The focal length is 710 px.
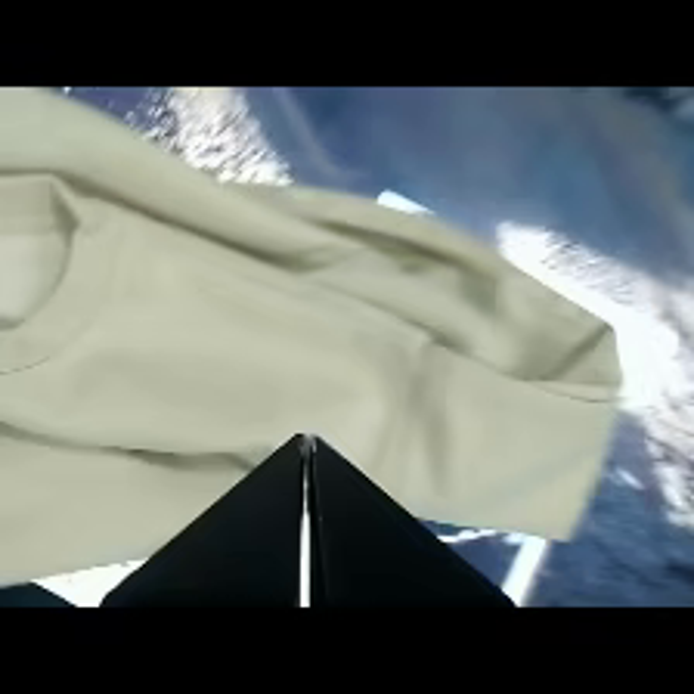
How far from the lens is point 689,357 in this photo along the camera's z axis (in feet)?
1.277
